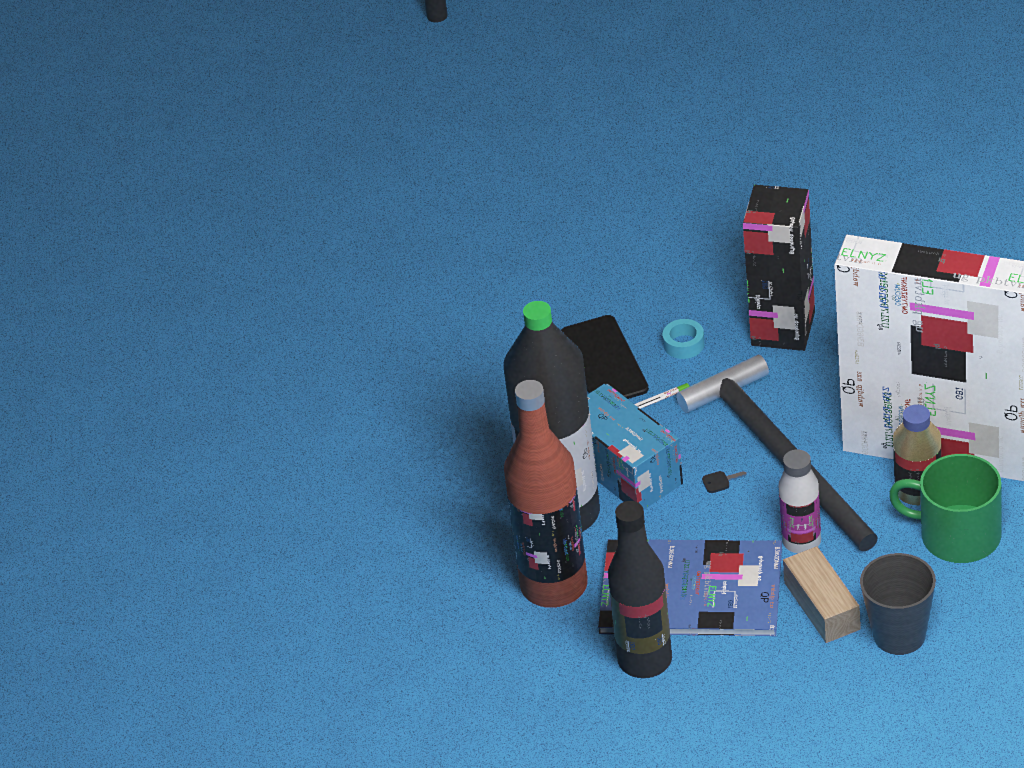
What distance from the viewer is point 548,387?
400.0cm

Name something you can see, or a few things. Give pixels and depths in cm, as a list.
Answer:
- book (713, 586): 407.1 cm

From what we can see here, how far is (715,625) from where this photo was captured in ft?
13.22

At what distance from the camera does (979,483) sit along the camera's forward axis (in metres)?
4.10

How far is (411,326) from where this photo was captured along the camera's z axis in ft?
14.56

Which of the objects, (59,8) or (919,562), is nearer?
(919,562)

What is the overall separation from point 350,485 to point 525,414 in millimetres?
404

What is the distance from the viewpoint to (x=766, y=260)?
13.953 feet

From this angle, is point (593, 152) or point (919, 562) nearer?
point (919, 562)

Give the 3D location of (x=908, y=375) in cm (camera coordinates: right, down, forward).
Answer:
(44.0, -0.9, 409.8)

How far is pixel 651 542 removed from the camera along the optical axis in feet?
13.54

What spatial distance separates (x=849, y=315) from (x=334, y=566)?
2.117 feet

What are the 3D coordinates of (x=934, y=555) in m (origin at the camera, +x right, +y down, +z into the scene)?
(0.468, 0.190, 4.088)

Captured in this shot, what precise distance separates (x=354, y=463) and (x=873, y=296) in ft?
2.15

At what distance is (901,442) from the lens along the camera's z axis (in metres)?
4.09

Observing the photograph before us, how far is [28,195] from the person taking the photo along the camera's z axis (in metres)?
4.68

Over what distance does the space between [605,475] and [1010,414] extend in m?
0.46

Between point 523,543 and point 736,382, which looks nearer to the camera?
point 523,543
